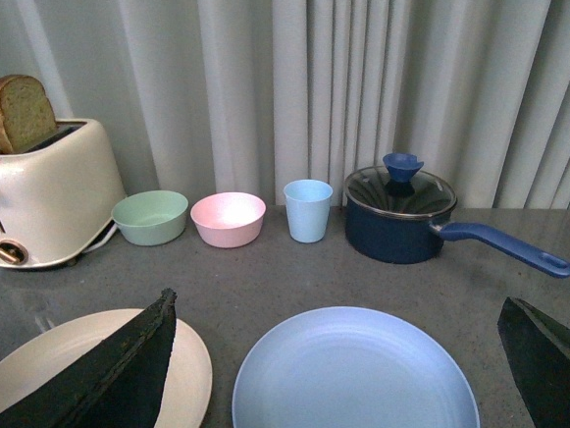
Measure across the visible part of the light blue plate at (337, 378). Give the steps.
Actual span ~ 22.1 cm
Opposite edges: (236, 378), (465, 378)
Span in pixels = 465 - 236 = 229 px
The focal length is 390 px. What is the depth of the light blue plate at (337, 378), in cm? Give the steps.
Distance from the camera = focal length * actual span / span in pixels = 390 * 22.1 / 229 = 37.6 cm
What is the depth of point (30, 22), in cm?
56.2
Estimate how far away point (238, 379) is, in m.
0.368
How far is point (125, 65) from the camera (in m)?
0.616
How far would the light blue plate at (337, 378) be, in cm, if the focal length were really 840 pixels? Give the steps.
Distance from the camera = focal length * actual span / span in pixels = 840 * 22.1 / 229 = 81.1 cm
